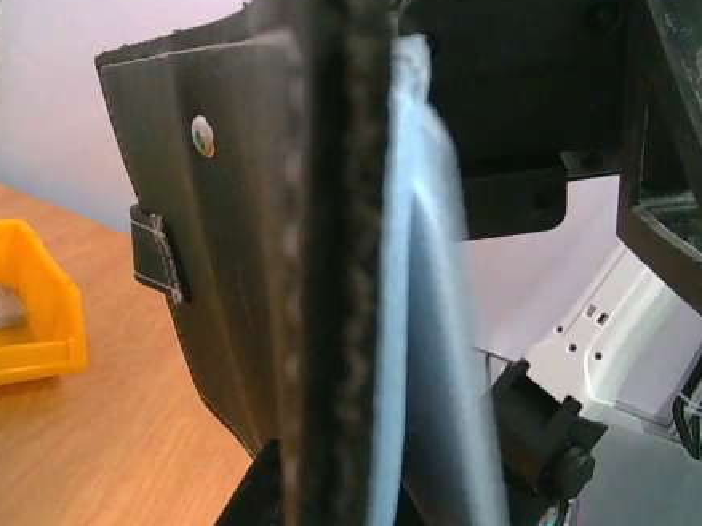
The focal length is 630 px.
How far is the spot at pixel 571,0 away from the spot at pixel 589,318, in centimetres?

36.5cm

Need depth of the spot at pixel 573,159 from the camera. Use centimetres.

16.9cm

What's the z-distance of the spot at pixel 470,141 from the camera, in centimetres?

16.0cm

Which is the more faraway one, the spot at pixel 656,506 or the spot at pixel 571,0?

the spot at pixel 656,506

